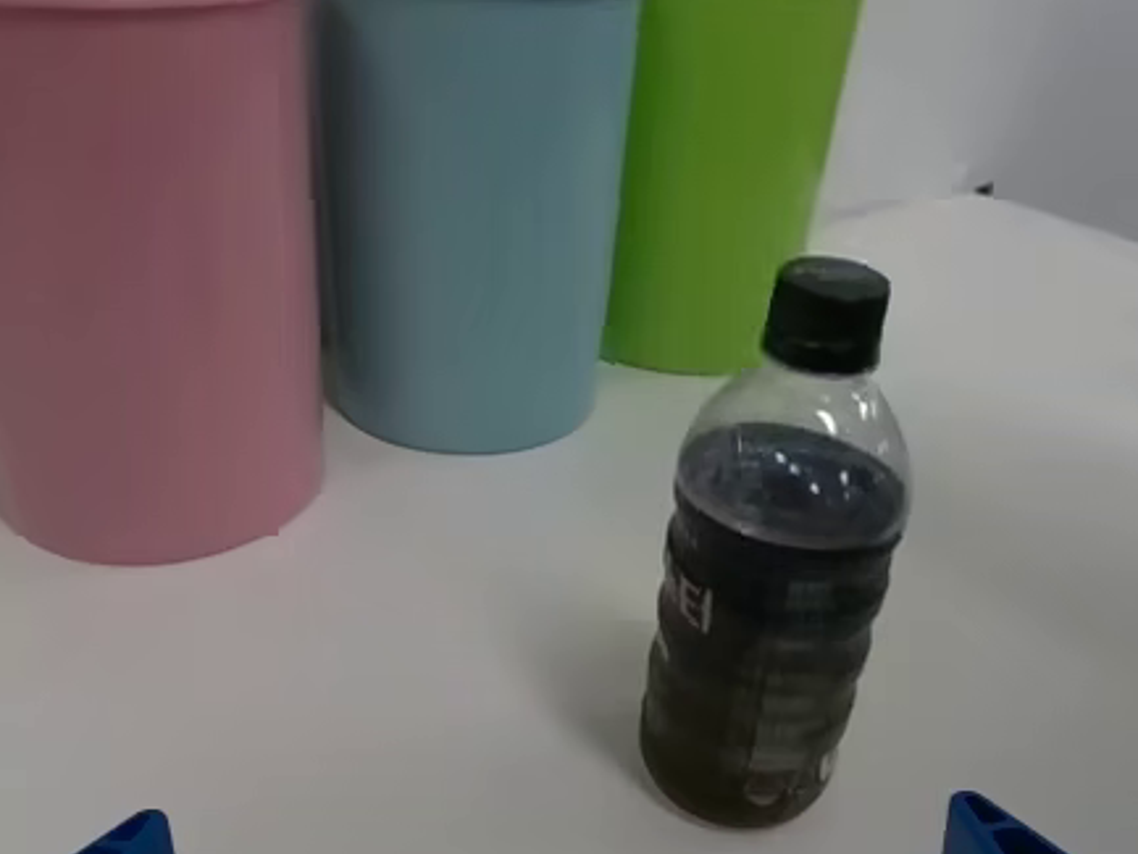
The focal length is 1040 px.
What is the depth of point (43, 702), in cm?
37.7
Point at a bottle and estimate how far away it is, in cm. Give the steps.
Position in the image: (789, 511)
Edge pixels: (671, 526), (890, 557)
Size in pixels = √((890 − 671)² + (557 − 526)²) = 221 px
Physical size ≈ 6.3 cm
Depth = focal length × physical size / size in pixels = 1040 × 6.3 / 221 = 29.6 cm
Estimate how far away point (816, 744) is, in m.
0.326
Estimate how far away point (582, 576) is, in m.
0.464
